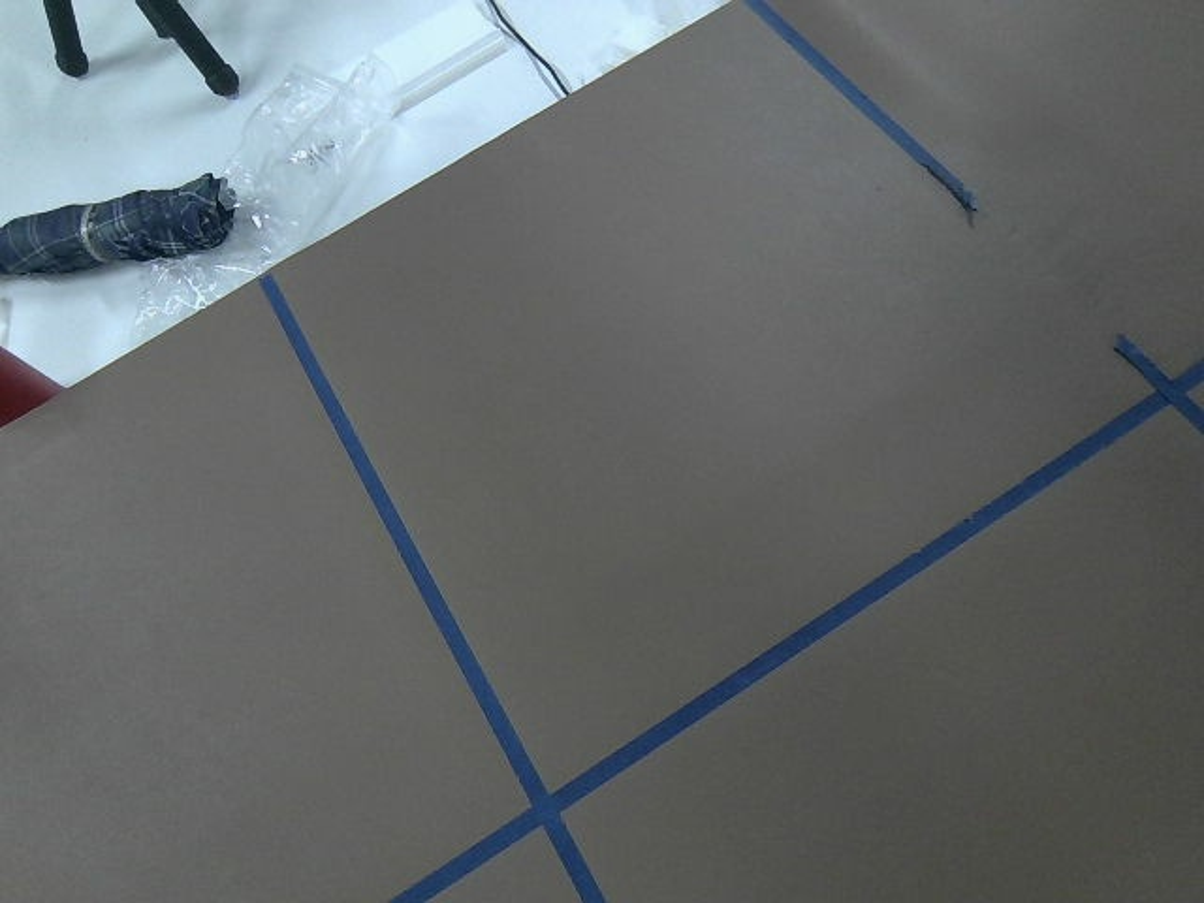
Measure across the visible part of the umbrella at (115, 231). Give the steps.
Physical size ≈ 4.8 cm
Edges: (109, 202), (122, 259)
Size in pixels = √((122 − 109)² + (259 − 202)²) = 58 px
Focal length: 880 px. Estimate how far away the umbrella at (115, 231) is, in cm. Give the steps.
Distance from the camera = focal length × physical size / size in pixels = 880 × 4.8 / 58 = 72.8 cm
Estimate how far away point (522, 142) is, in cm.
61.7
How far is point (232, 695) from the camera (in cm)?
49.3
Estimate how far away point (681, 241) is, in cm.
56.4
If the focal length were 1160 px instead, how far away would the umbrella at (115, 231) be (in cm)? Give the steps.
Distance from the camera = focal length × physical size / size in pixels = 1160 × 4.8 / 58 = 96.0 cm
